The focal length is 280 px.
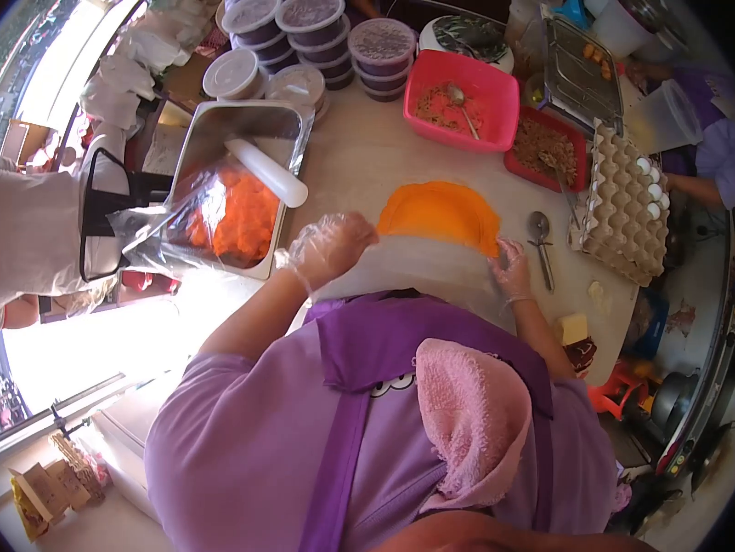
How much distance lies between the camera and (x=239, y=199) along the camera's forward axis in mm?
432

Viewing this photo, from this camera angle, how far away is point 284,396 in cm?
17.7

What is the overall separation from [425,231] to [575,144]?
44.8 cm

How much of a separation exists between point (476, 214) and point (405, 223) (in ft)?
0.508

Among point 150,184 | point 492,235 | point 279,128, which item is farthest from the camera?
point 150,184

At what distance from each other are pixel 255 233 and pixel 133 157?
1.040 m

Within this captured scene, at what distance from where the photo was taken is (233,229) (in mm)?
439

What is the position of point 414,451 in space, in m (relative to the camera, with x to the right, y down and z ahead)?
(0.028, 0.099, 0.136)

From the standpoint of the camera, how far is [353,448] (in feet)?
0.475

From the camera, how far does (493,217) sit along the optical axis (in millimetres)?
549

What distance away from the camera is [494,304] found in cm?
53.8

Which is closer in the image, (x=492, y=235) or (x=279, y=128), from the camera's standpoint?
(x=279, y=128)

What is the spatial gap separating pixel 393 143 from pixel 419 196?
12.9cm

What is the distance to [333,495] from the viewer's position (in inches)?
4.76

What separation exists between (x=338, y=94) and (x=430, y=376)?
2.015 feet

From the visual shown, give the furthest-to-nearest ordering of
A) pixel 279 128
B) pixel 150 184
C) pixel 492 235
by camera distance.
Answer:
pixel 150 184
pixel 492 235
pixel 279 128

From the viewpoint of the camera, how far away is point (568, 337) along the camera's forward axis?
0.506m

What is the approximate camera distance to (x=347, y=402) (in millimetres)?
177

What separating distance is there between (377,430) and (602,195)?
1.975 feet

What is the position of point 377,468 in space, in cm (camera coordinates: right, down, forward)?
(0.7, 10.7, 13.1)

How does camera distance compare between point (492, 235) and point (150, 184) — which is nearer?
point (492, 235)

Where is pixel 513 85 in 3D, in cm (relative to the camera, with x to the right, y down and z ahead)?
(29.1, -37.6, 40.6)
